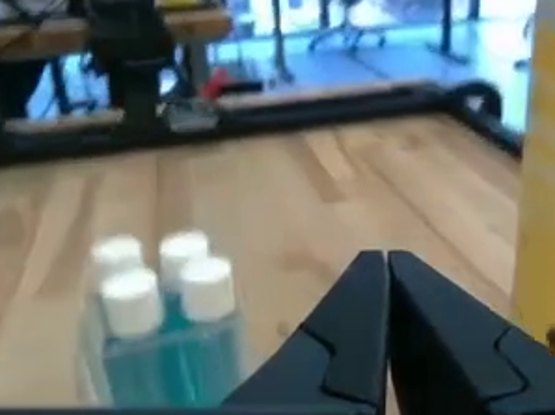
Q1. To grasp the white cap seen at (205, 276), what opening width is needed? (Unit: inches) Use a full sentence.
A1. The true width of the white cap seen at (205, 276) is 0.8 inches.

